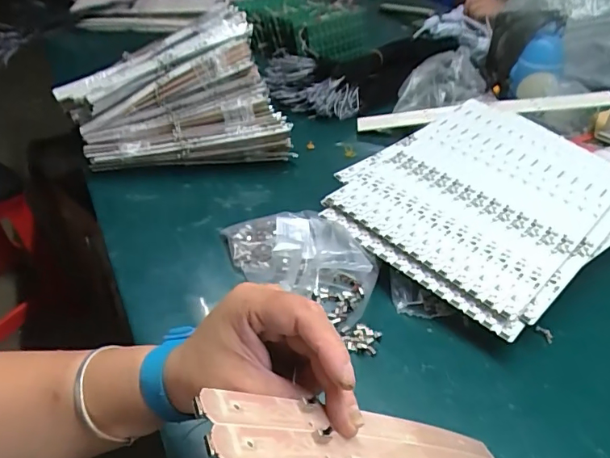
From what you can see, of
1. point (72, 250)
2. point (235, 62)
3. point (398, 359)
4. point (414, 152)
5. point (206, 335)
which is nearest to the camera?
point (206, 335)

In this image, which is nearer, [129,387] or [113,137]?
[129,387]

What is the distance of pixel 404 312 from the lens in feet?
1.615

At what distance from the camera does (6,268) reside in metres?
1.513

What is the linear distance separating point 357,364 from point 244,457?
0.279 meters

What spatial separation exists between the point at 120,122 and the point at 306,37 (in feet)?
1.774

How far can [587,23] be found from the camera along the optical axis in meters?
1.072

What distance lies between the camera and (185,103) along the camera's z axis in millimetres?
770

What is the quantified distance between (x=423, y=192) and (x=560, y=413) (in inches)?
11.14

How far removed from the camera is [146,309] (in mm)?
479

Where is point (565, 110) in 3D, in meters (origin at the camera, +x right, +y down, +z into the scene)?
(0.470, -0.215, 0.863)

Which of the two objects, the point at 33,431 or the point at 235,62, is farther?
the point at 235,62

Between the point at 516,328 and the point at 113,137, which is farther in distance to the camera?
the point at 113,137

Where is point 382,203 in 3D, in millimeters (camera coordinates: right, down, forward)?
(93, -32, 571)

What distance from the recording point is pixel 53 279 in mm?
1436

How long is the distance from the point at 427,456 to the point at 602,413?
225mm

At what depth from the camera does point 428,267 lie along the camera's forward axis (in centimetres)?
49.6

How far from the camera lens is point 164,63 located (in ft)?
2.494

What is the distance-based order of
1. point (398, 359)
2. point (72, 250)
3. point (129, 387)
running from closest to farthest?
point (129, 387), point (398, 359), point (72, 250)

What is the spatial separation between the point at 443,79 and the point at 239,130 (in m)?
0.482

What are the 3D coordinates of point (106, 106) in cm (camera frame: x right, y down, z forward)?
(-32.4, -20.0, 75.0)

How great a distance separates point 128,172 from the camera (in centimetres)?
69.2

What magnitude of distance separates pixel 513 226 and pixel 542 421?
0.227 meters
